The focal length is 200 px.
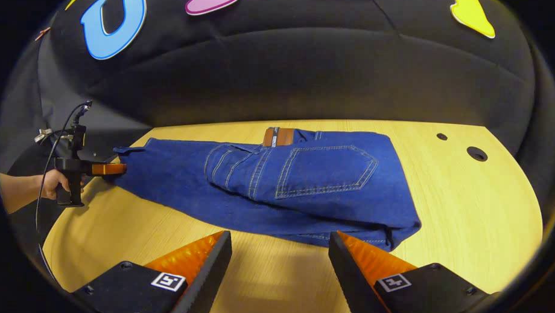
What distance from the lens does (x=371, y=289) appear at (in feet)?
0.209

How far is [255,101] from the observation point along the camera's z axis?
414mm

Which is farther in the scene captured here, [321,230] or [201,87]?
[201,87]

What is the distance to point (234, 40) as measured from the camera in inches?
11.86

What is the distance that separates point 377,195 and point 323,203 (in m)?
0.066

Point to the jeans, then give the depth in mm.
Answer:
(277, 187), 248 mm

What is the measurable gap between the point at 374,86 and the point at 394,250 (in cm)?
32.0

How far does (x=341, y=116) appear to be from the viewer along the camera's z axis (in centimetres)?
39.6

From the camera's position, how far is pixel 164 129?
0.547 m

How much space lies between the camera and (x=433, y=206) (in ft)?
0.629

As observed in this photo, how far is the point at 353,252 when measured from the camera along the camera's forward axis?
10.8 centimetres

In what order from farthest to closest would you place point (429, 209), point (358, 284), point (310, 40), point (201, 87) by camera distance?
point (201, 87) > point (310, 40) > point (429, 209) > point (358, 284)

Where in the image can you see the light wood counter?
(470, 217)

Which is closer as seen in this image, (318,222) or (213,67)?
(318,222)

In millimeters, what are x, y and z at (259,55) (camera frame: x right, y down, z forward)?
(-35, -217, 322)

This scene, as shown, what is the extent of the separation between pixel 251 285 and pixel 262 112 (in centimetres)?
38.7

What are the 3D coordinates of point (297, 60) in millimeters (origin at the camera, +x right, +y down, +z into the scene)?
(36, -202, 316)

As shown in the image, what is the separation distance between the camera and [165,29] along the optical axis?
283 mm

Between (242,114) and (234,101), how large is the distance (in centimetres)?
4.5
